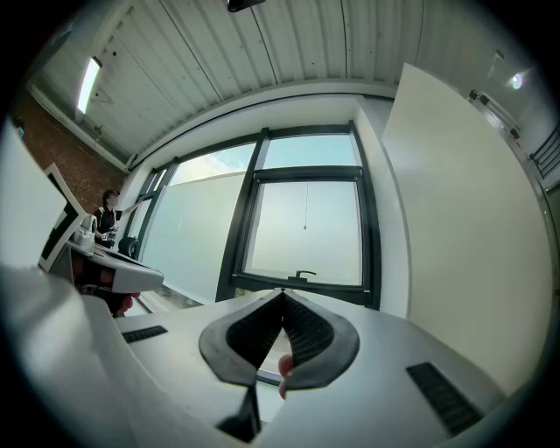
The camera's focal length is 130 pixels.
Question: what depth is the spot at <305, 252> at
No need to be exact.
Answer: Around 33 inches

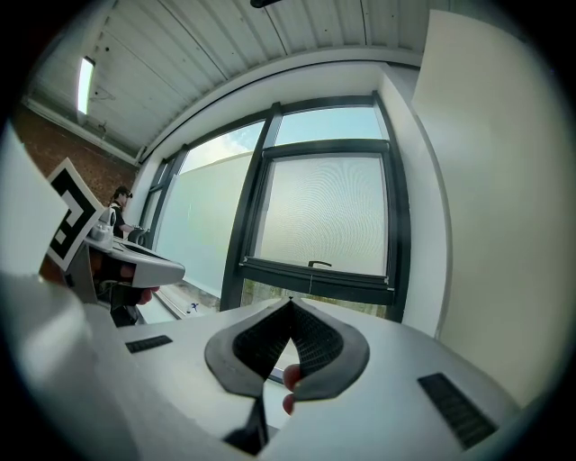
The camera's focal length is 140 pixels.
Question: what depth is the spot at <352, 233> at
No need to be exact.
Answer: Around 28 inches

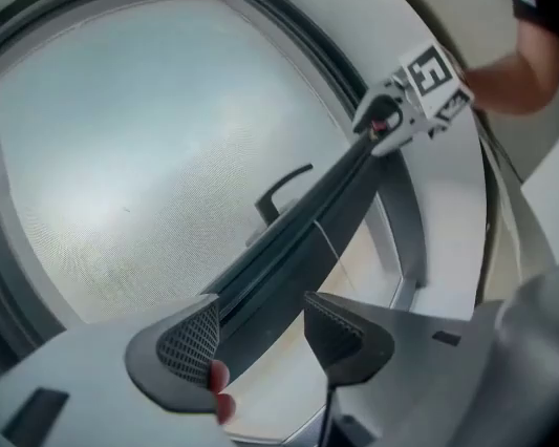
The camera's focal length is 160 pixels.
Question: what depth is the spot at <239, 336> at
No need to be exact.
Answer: Around 7 inches

